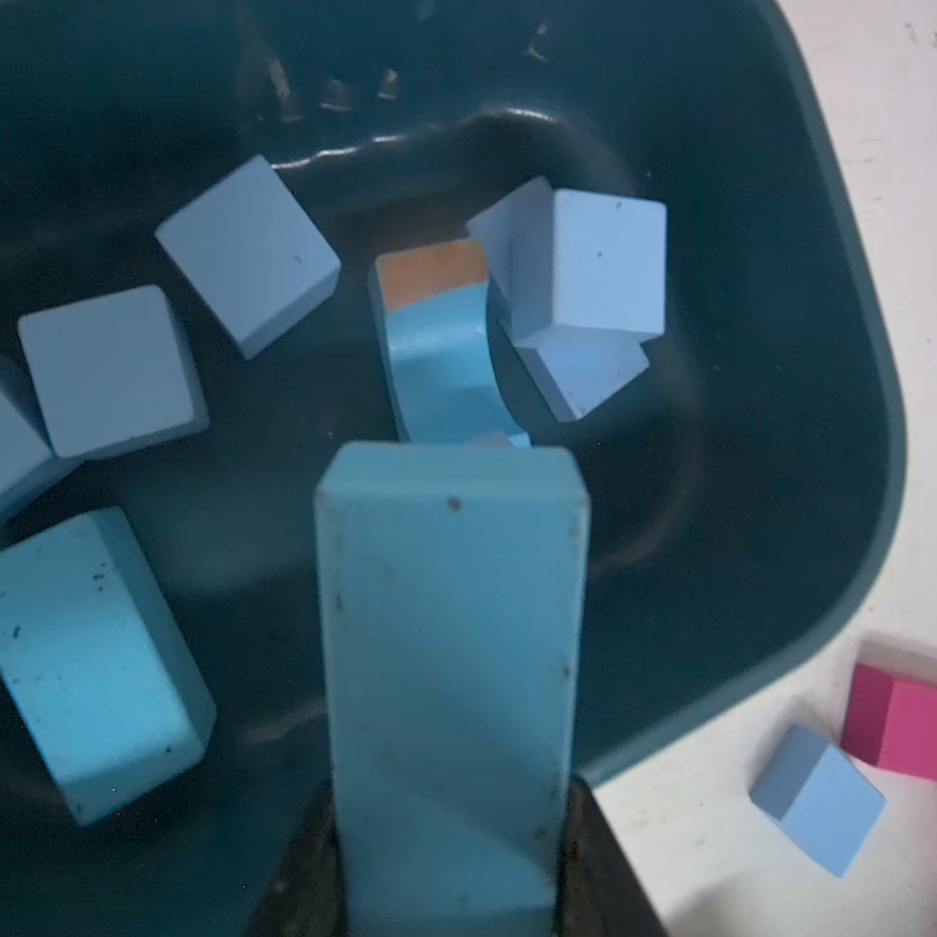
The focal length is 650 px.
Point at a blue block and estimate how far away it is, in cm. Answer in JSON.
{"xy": [64, 601], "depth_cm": 13.8}
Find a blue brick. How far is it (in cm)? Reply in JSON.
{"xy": [811, 792], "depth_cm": 20.2}
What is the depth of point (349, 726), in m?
0.074
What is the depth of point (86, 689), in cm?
13.9
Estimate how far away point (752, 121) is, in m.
0.153
